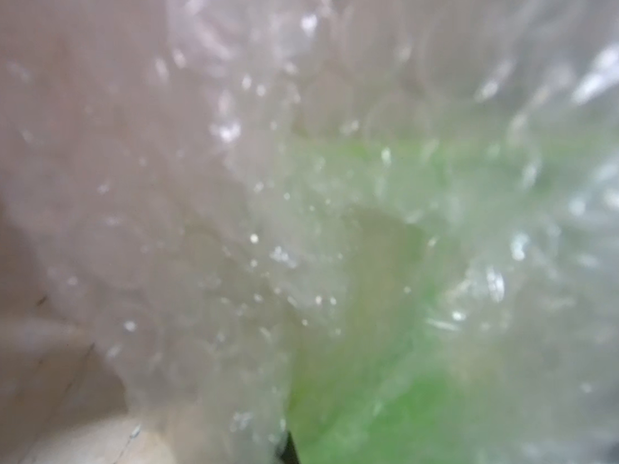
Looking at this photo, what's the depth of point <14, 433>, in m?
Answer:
~0.069 meters
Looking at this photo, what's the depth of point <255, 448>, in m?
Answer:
~0.085 meters
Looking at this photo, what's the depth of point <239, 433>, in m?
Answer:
~0.090 meters
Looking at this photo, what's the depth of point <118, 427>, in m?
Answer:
~0.087 meters
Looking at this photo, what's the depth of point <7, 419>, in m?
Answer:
~0.068 meters
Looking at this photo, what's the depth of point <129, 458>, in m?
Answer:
~0.092 meters
